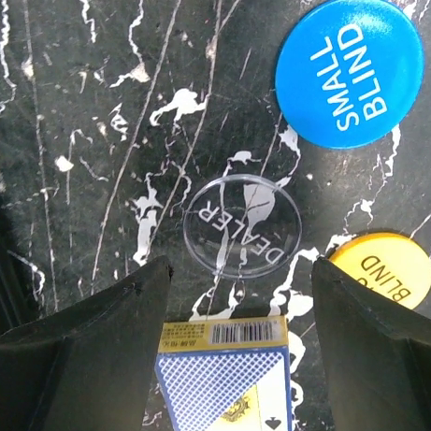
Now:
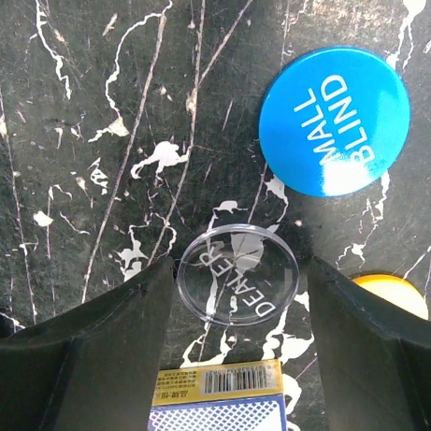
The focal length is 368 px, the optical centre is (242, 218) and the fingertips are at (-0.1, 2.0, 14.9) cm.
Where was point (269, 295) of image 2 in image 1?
[278, 243]
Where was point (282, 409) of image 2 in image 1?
[287, 361]
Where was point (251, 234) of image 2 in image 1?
[264, 185]
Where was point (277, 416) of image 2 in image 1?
[281, 368]
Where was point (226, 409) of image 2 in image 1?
[233, 359]
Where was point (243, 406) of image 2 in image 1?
[249, 356]
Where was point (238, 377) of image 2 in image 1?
[245, 330]
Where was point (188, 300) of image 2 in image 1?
[198, 256]
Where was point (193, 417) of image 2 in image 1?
[201, 365]
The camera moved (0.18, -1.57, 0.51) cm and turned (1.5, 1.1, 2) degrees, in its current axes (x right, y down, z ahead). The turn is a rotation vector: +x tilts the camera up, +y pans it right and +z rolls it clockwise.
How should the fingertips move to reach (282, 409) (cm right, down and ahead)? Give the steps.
Match in image 1: (287, 361)
Lens distortion: small
With the camera's turn undone = (287, 361) rotated by (-1.5, -1.1, -2) degrees = (285, 370)
Shift in y = 370 - 409 = -39 px
Pixels from centre = 370 - 218 = 152 px
Depth = (focal length * move down - pixels from centre * move ahead) / shift = (368 * (-1.57) - 152 * 0.51) / (-39) = (-577.76 - 77.52) / (-39) = -655.28 / (-39) = 16.8 cm
Right of the camera = (x - centre x) * depth / focal length = (282 - 242) * 16.8 / 368 = 1.8 cm
Down from the camera = (y - centre y) * depth / focal length = (409 - 218) * 16.8 / 368 = 8.7 cm
From the fingertips = (right, down, depth) - fingertips = (1.8, 8.7, 16.8) - (-0.1, 2.0, 14.9) = (1.9, 6.7, 1.9) cm
Would closing now pinch that exact spot? no
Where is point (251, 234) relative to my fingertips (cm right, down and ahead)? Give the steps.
Match in image 1: (264, 185)
Lens distortion: small
With the camera's turn undone = (264, 185) rotated by (-1.5, -1.1, -2) degrees = (256, 194)
Shift in y = 194 - 234 = -40 px
Pixels from centre = 194 - 218 = -24 px
Depth = (focal length * move down - pixels from centre * move ahead) / shift = (368 * (-1.57) - (-24) * 0.51) / (-40) = (-577.76 - (-12.24)) / (-40) = -565.52 / (-40) = 14.1 cm
Right of the camera = (x - centre x) * depth / focal length = (251 - 242) * 14.1 / 368 = 0.3 cm
Down from the camera = (y - centre y) * depth / focal length = (234 - 218) * 14.1 / 368 = 0.6 cm
From the fingertips = (right, down, depth) - fingertips = (0.3, 0.6, 14.1) - (-0.1, 2.0, 14.9) = (0.4, -1.4, -0.8) cm
Would closing now pinch that exact spot? maybe
